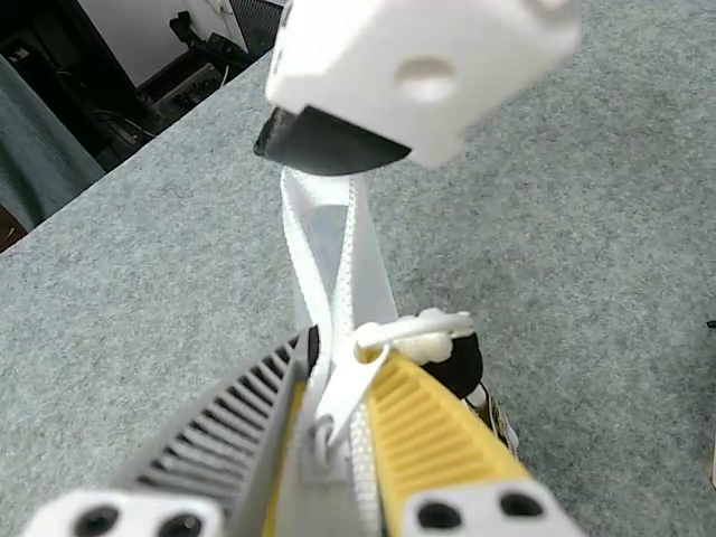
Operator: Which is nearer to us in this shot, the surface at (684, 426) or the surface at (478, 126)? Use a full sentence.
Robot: Between the surface at (684, 426) and the surface at (478, 126), the one more in the foreground is the surface at (684, 426).
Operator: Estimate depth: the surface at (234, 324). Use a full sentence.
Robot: The scene depth at the surface at (234, 324) is 37.4 centimeters.
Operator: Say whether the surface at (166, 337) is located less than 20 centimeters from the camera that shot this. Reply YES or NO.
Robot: NO
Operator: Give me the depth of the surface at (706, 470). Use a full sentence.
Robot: The surface at (706, 470) is at a depth of 27.1 centimeters.
